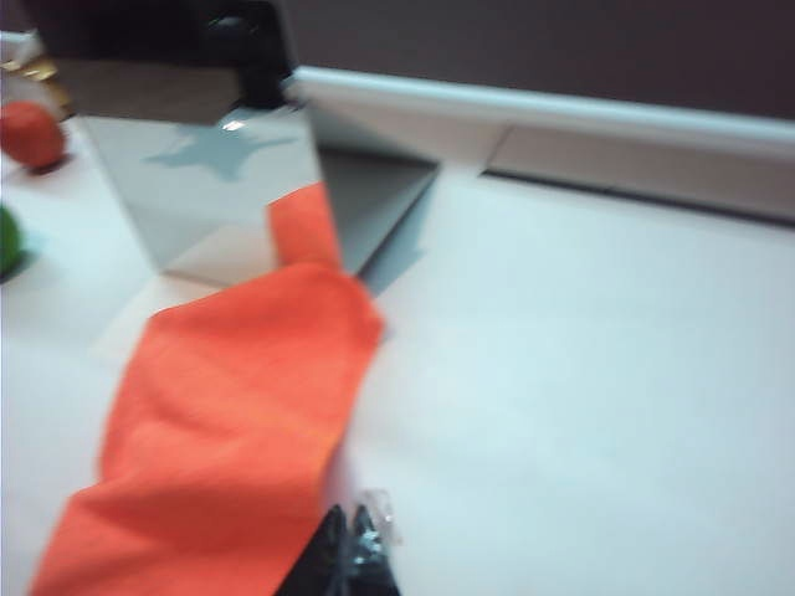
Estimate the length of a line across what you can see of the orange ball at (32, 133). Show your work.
True span: about 7.0 cm
Edge pixels: (32, 102), (32, 167)
Apparent span = 167 - 102 = 65 px
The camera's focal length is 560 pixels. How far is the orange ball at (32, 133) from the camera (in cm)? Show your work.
Distance from the camera = focal length * true span / apparent span = 560 * 7.0 / 65 = 60.3 cm
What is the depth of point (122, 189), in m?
0.443
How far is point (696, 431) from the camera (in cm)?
34.2
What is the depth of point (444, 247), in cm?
48.5
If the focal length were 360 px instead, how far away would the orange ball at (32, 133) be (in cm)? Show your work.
Distance from the camera = focal length * true span / apparent span = 360 * 7.0 / 65 = 38.8 cm
